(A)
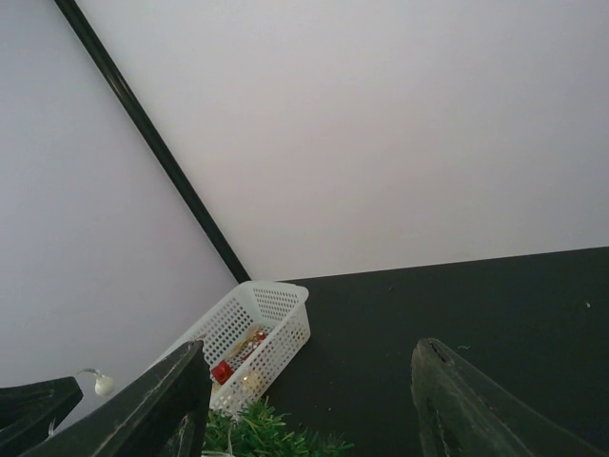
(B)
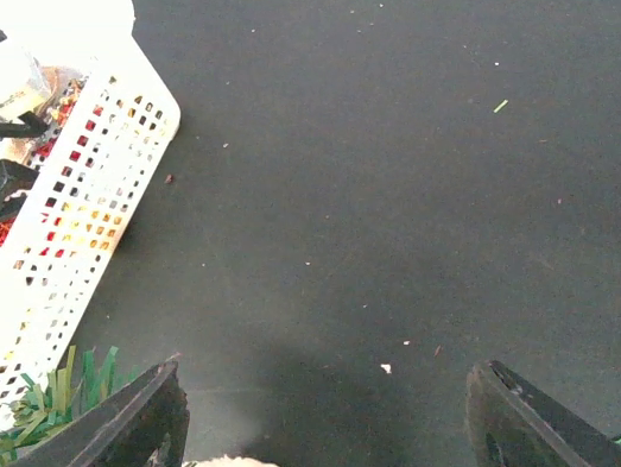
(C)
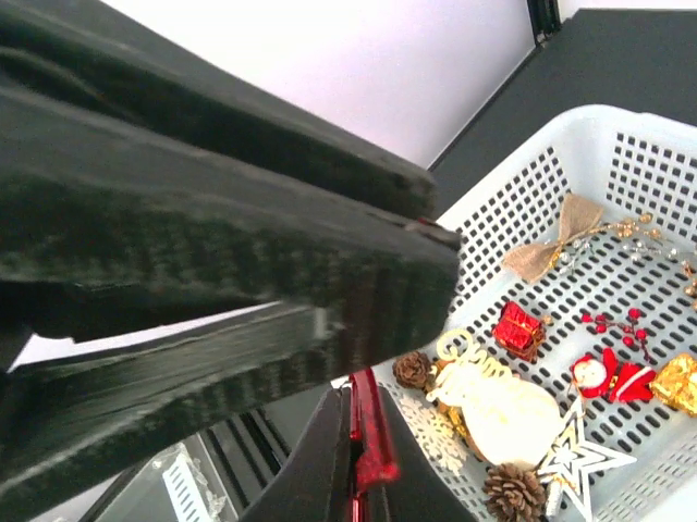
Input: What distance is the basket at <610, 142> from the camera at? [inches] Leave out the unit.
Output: 15.0
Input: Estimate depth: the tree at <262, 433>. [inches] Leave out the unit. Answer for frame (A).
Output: 12.2
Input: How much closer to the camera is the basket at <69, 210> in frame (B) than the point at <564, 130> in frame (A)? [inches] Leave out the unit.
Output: 10.3
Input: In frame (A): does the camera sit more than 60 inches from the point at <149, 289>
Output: no
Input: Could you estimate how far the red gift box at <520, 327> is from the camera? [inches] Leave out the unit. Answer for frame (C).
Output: 14.8
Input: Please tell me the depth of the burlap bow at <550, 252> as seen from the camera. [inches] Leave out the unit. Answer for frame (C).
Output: 16.7
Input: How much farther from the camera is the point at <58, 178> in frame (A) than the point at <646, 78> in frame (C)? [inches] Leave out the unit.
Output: 12.1
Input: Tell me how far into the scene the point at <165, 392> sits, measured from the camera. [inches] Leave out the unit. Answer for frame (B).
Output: 3.3
